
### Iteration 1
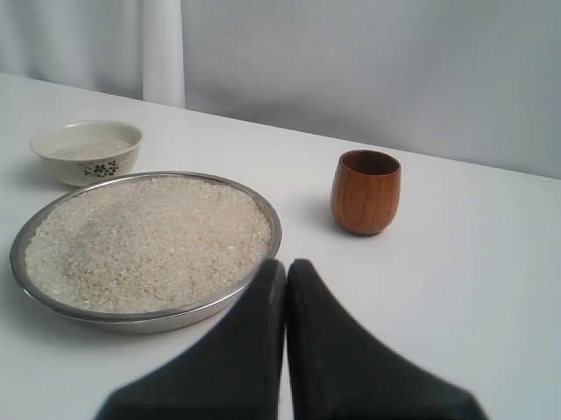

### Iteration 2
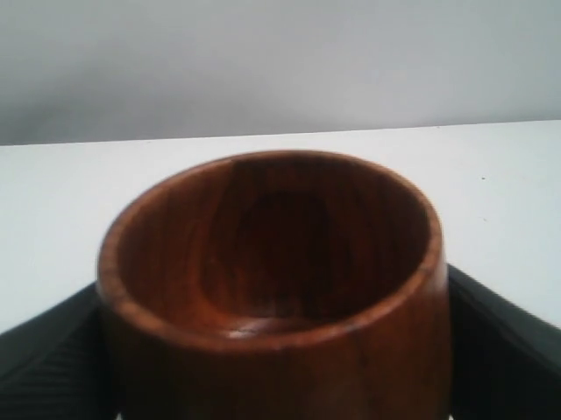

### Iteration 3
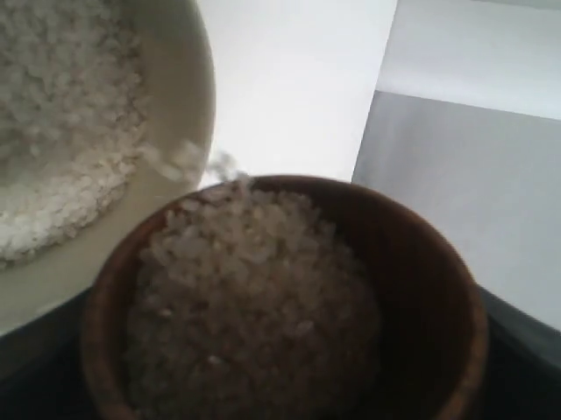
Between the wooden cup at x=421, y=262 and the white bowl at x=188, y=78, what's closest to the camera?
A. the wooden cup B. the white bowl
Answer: A.
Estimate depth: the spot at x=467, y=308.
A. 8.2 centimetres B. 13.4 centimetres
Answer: A.
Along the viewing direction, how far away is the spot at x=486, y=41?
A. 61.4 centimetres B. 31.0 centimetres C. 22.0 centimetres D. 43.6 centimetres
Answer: B.
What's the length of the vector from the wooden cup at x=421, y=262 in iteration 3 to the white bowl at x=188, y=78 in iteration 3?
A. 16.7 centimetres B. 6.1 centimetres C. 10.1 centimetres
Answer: C.
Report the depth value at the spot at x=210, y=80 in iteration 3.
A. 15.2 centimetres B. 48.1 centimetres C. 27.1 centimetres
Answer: A.
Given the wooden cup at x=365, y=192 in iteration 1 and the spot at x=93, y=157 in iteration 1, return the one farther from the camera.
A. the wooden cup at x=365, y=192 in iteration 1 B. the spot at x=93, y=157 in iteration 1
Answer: B.
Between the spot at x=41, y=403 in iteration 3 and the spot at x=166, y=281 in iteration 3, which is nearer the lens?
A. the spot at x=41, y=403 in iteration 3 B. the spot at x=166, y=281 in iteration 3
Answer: A.
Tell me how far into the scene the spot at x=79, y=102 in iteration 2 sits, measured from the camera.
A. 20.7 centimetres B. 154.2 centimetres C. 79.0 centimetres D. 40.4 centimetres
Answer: D.
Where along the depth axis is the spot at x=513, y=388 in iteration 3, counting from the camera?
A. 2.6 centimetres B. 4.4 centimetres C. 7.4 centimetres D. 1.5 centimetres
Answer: C.
